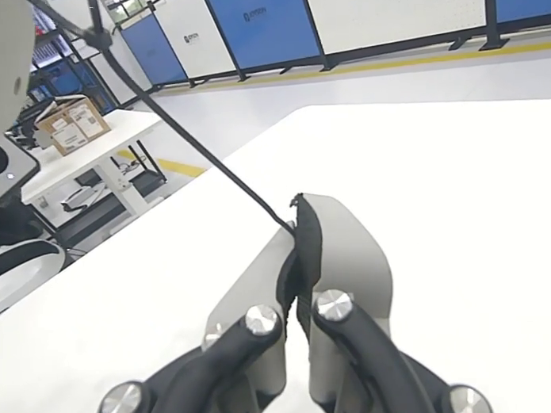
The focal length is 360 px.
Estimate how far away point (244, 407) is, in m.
0.08
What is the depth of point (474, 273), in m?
0.26
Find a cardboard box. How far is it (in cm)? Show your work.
Pixel: (71, 121)
Opposite edges: (48, 137), (94, 106)
Size in the image = sqrt((94 - 48)^2 + (137 - 106)^2) = 55 px
True size ≈ 22.8 cm
Distance from the camera = focal length * true size / size in the image = 360 * 22.8 / 55 = 149.2 cm
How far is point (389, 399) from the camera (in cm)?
6.6
